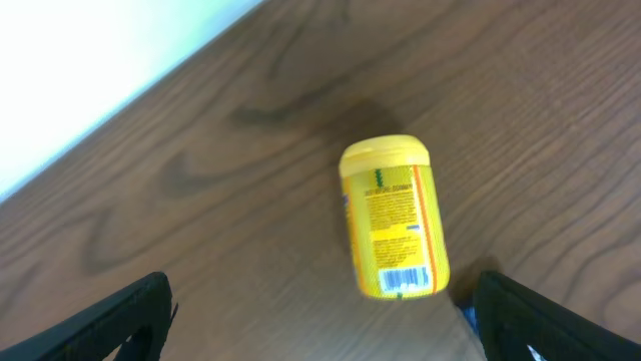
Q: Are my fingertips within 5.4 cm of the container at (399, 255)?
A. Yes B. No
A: B.
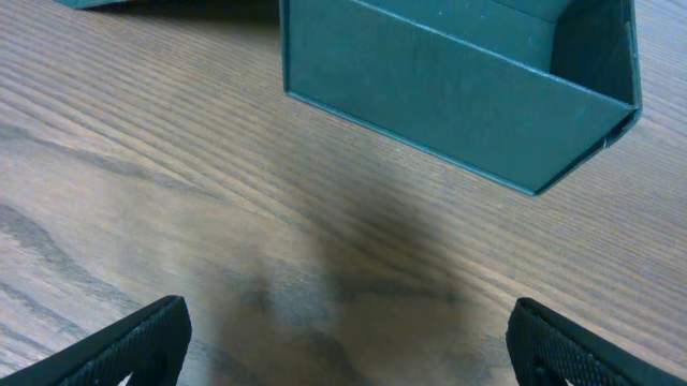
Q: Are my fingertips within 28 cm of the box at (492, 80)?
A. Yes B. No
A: A.
